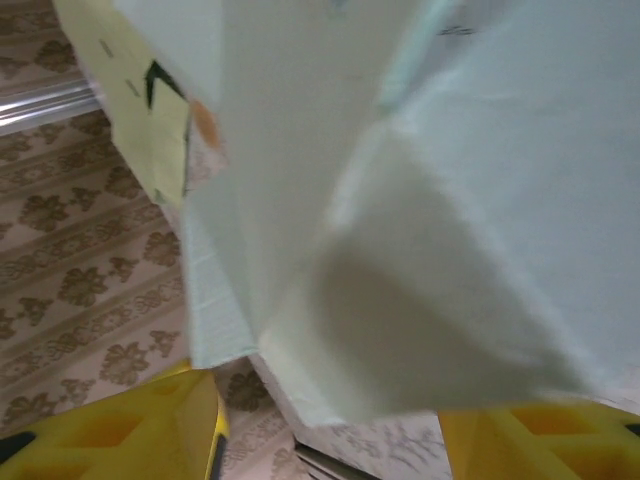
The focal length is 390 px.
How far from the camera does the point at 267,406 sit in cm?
64.8

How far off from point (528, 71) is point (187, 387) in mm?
109

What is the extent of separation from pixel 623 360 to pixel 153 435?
123 millimetres

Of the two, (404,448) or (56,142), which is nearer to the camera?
(404,448)

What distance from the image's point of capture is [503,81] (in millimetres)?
103

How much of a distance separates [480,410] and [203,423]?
57 mm

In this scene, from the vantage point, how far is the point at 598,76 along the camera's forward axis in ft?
0.28

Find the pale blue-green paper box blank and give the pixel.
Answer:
(420, 200)

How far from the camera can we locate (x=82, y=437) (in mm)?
67

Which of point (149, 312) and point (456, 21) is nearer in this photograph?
point (456, 21)

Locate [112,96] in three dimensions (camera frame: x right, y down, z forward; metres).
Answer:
(-0.222, -0.151, 0.408)

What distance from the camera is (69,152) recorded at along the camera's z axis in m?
0.68

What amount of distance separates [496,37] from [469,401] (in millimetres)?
88

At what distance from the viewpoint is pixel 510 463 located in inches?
2.37

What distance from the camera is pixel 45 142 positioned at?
0.67 m

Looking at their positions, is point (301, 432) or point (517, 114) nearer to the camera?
point (517, 114)

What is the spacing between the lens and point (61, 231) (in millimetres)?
635

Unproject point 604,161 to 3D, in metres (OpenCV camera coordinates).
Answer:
(0.067, -0.019, 0.092)
